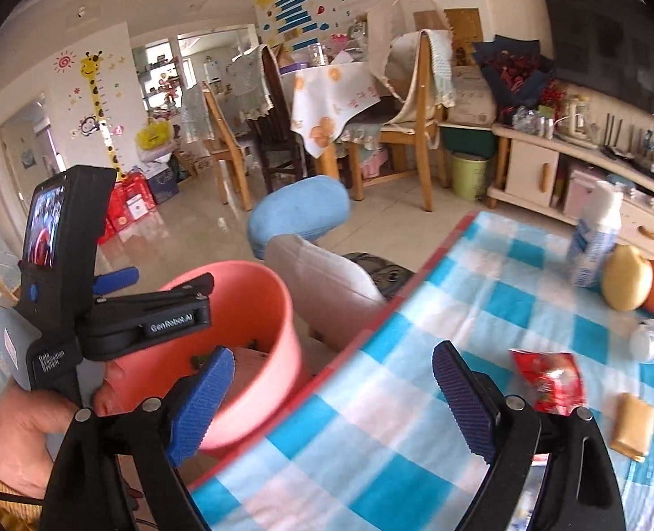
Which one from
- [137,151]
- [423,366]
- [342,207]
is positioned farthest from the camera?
[137,151]

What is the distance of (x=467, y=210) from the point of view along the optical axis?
1.269m

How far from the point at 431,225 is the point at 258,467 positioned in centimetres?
123.7

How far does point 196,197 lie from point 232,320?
229.0 cm

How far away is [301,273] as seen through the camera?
1.209 feet

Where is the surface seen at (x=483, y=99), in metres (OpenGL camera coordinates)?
(0.786, 0.849, -1.039)

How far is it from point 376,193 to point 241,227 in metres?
0.822

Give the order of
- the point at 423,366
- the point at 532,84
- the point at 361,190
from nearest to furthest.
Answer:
the point at 423,366, the point at 532,84, the point at 361,190

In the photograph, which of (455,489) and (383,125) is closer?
(455,489)

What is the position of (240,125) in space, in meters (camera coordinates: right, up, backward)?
(-0.549, 0.880, -1.508)

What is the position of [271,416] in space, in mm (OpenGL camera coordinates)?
(-48, -128, -205)

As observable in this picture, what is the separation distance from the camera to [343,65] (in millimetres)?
997

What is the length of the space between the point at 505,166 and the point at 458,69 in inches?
23.69

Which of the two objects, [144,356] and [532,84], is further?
[532,84]

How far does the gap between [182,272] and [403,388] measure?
136.5cm

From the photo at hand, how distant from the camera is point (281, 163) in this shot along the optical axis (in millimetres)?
1514

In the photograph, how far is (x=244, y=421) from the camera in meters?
0.178

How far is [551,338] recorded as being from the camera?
20.1cm

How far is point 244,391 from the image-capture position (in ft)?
0.551

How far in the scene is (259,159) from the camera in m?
1.532

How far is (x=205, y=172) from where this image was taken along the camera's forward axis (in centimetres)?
293.6

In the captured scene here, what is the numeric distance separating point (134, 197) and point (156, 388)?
269.4 centimetres
